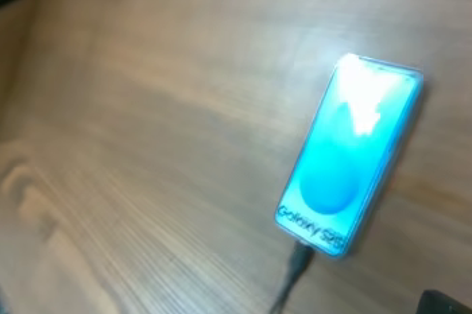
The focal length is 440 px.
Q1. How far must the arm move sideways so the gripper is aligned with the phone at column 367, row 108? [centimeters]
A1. Right 12.2 cm.

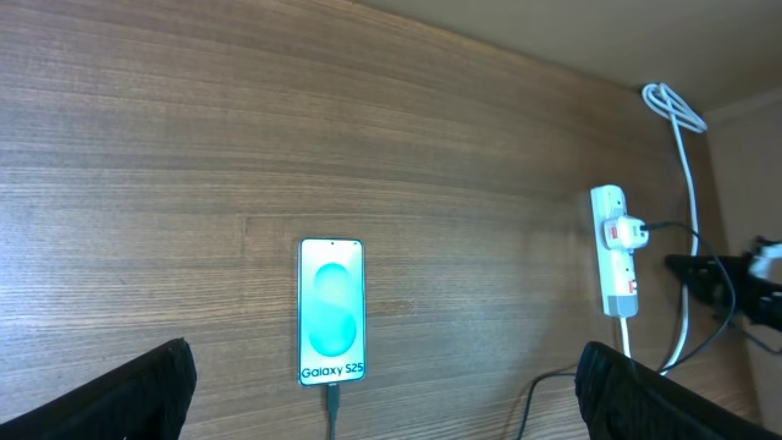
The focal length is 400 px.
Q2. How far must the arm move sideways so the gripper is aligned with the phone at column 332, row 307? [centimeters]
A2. Left 6.1 cm.

